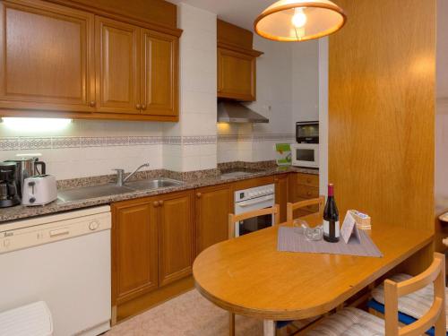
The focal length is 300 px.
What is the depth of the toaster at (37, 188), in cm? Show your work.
Edge pixels: (22, 190), (57, 190)
Real span ≈ 20.8 cm
Span in the image = 57 − 22 = 35 px
Distance from the camera = focal length × real span ÷ span in the image = 300 × 20.8 ÷ 35 = 178.3 cm
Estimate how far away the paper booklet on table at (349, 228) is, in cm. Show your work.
Edge pixels: (349, 210), (347, 243)
Real span ≈ 16.1 cm
Span in the image = √((349 − 347)² + (243 − 210)²) = 33 px
Distance from the camera = focal length × real span ÷ span in the image = 300 × 16.1 ÷ 33 = 146.4 cm
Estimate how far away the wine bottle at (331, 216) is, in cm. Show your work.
Edge pixels: (329, 183), (332, 242)
Real span ≈ 28.4 cm
Span in the image = √((332 − 329)² + (242 − 183)²) = 59 px
Distance from the camera = focal length × real span ÷ span in the image = 300 × 28.4 ÷ 59 = 144.4 cm
